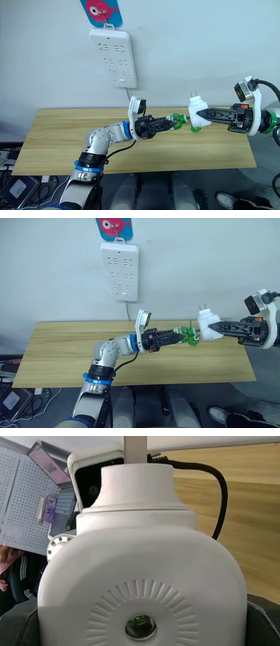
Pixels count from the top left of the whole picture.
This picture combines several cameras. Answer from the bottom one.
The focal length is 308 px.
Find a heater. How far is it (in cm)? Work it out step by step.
Pixel: (142, 625)
Edge pixels: (46, 570), (240, 570)
Size in the image = 240 − 46 = 194 px
Actual size ≈ 5.1 cm
Depth = focal length × actual size ÷ size in the image = 308 × 5.1 ÷ 194 = 8.1 cm
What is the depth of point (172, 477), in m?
0.089
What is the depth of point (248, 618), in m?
0.084
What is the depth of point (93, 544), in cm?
7.8
